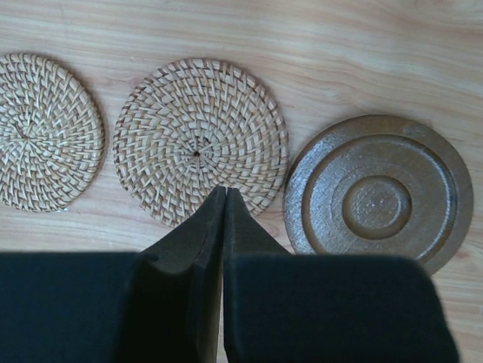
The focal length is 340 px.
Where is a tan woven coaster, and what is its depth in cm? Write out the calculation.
Location: (36, 137)
Edge pixels: (34, 56), (34, 211)
Apparent span = 211 - 56 = 155 px
True span ≈ 9.8 cm
Distance = focal length × true span / apparent span = 340 × 9.8 / 155 = 21.5 cm
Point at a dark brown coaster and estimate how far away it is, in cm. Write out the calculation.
Location: (379, 184)
Edge pixels: (290, 176), (473, 204)
Apparent span = √((473 - 290)² + (204 - 176)²) = 185 px
True span ≈ 10.6 cm
Distance = focal length × true span / apparent span = 340 × 10.6 / 185 = 19.5 cm
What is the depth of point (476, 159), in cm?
19.9
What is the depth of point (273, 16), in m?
0.191
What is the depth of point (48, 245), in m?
0.229
